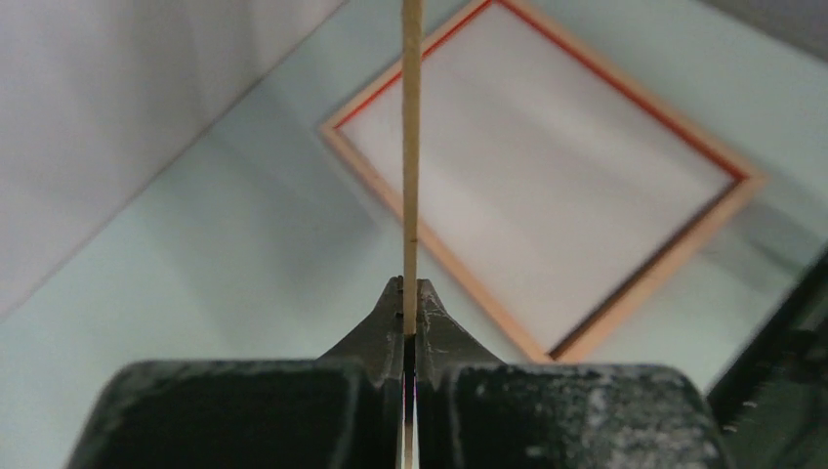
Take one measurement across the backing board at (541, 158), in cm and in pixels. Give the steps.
Physical size ≈ 44.7 cm
Endpoints: (427, 40), (661, 283)
Size in the image = √((661 − 427)² + (283 − 40)²) = 337 px
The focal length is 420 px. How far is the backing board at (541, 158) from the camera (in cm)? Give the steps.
Depth = focal length × physical size / size in the image = 420 × 44.7 / 337 = 55.7 cm
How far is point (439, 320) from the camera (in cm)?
10.1
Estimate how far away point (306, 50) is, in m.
0.650
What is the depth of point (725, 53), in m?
0.537
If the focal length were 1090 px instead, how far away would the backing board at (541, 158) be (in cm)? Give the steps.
Depth = focal length × physical size / size in the image = 1090 × 44.7 / 337 = 144.6 cm
